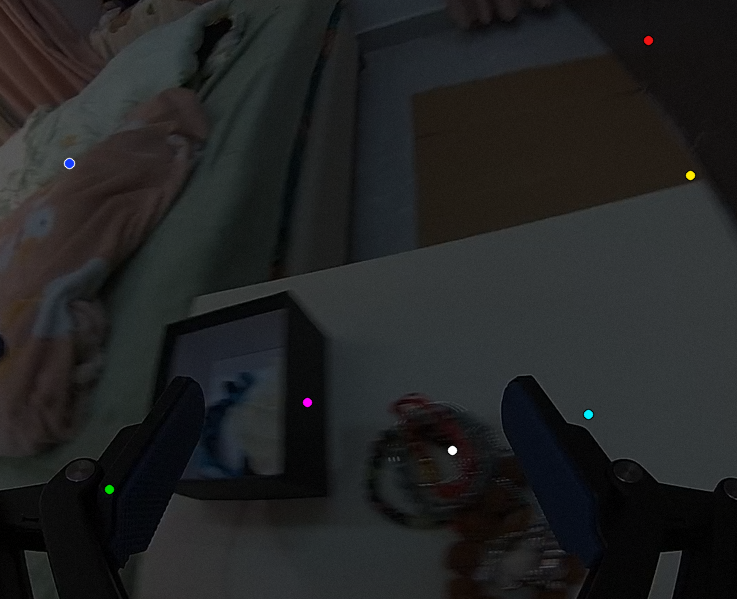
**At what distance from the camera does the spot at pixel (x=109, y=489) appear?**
0.064 meters.

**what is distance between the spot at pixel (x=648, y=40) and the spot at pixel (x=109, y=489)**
1.193 meters.

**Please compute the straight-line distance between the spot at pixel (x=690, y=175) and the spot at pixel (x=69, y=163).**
1.348 meters.

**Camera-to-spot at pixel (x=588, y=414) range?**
0.205 meters.

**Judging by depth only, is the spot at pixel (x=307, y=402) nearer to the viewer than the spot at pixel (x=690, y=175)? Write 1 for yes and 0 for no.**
1

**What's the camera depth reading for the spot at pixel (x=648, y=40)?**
0.735 meters.

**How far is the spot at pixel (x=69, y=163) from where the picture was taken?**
0.724 meters.

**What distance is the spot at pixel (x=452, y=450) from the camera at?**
0.221 meters.

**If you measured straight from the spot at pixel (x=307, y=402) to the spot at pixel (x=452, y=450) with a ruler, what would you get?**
0.084 meters.

